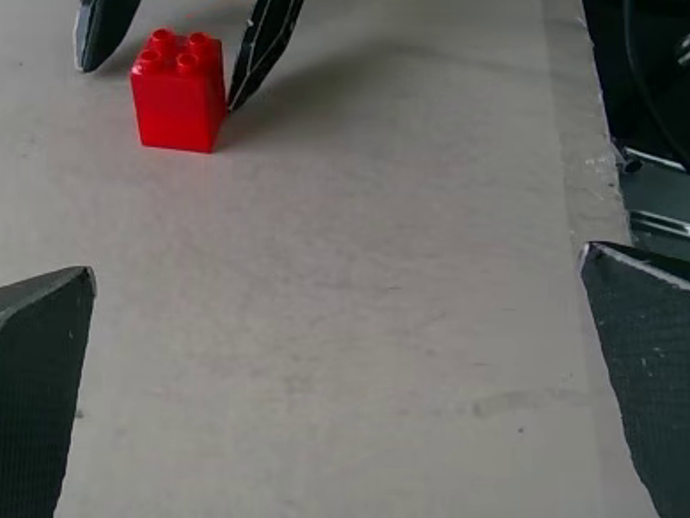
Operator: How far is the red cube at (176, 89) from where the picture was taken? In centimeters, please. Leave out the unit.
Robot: 27.2
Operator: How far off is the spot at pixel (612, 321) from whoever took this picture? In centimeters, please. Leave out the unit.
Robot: 9.4
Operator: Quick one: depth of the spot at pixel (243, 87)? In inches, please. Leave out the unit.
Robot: 11.8
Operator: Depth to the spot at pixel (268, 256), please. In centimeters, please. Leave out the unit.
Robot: 26.2
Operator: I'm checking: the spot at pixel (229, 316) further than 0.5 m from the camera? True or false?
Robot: False
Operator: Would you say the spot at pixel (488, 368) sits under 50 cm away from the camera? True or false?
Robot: True
